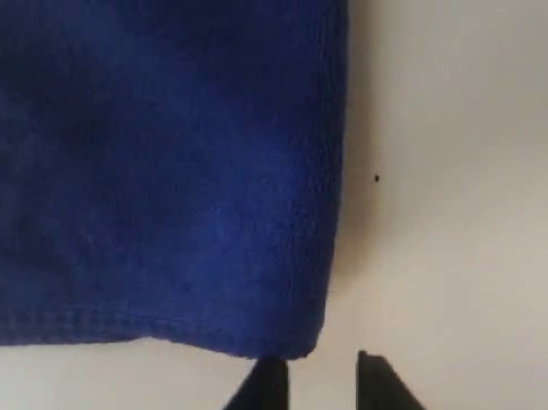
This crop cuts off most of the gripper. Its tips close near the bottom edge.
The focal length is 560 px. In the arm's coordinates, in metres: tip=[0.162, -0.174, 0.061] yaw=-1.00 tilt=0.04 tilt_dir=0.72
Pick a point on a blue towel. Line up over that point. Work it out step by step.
Blue towel: at (148, 144)
Going straight down, the gripper lands at: (320, 305)
Offset right in the picture ≈ -0.044 m
Offset up in the picture ≈ 0.048 m
Picture right, in the arm's axes = (cos(yaw), sin(yaw)) = (cos(-1.00), sin(-1.00)) = (0.540, -0.841)
Picture up, in the arm's axes = (-sin(yaw), cos(yaw)) = (0.841, 0.540)
Move = offset right × picture right + offset up × picture up = -0.044 × (0.540, -0.841) + 0.048 × (0.841, 0.540) = (0.017, 0.063) m
New position = tip + move = (0.162, -0.174) + (0.017, 0.063) = (0.179, -0.111) m
Length of the move = √(0.017² + 0.063²) = 0.065 m
Already lined up (within 0.02 m)? 0.065 ≥ 0.02, so no
